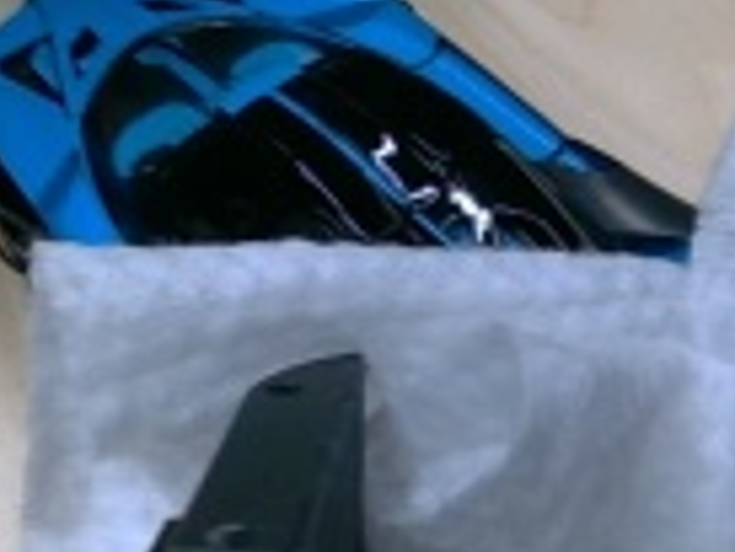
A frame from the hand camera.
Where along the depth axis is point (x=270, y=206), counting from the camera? 15.3 centimeters
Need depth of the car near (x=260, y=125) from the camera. 15.9 centimeters
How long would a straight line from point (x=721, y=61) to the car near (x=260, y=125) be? 8.4 centimeters
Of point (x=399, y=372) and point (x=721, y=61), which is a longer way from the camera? point (x=721, y=61)
